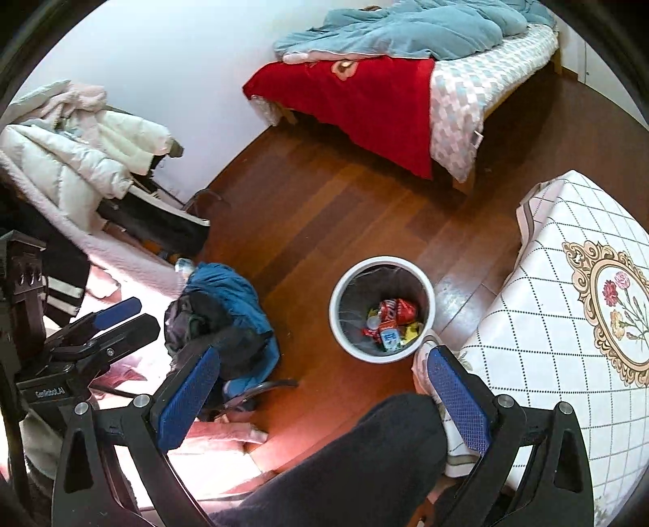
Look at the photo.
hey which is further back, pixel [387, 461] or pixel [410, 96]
Pixel [410, 96] is farther.
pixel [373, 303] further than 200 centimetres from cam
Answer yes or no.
No
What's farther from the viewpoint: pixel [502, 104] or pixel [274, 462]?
That would be pixel [502, 104].
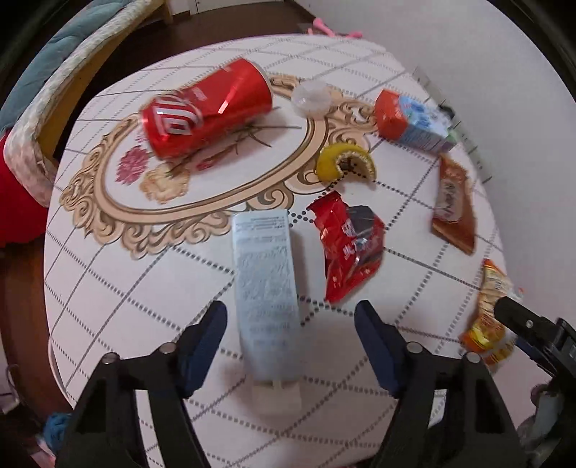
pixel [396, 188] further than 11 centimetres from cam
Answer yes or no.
Yes
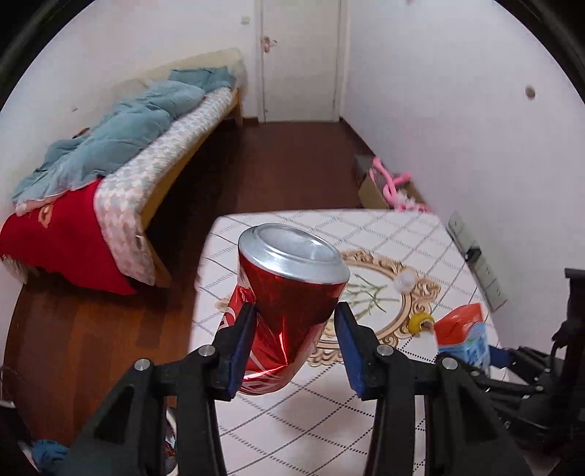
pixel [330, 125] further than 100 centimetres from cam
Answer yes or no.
Yes
